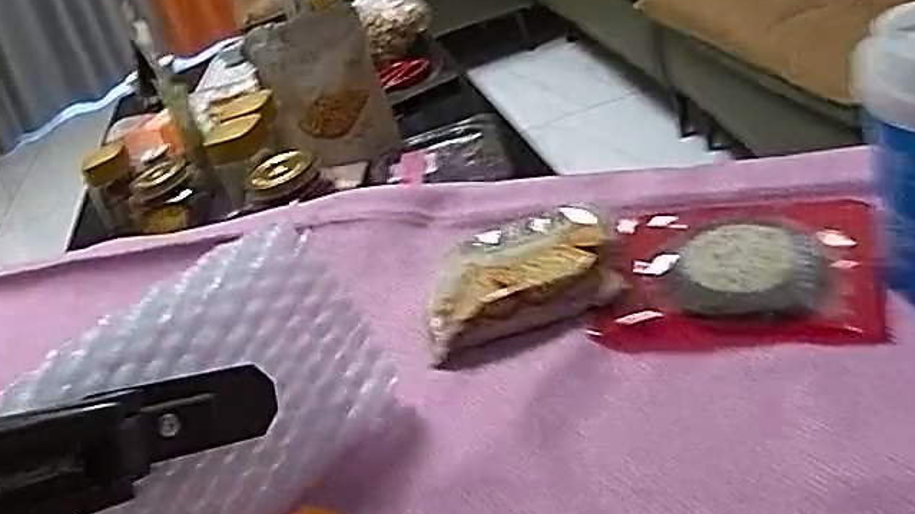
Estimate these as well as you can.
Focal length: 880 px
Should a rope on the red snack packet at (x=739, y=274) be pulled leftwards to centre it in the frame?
yes
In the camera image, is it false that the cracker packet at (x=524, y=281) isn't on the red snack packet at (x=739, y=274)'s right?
no
